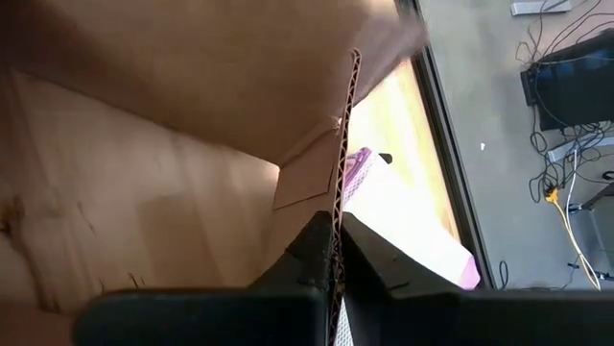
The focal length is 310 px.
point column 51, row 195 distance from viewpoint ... 24.2 centimeters
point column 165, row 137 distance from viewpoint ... 27.7 centimeters
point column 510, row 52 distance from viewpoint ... 213.5 centimeters
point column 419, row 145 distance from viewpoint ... 40.2 centimeters
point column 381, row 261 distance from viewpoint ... 6.9 centimeters
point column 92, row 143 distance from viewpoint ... 25.5 centimeters
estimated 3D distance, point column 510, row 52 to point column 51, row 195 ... 262.3 centimeters
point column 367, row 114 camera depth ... 37.3 centimeters
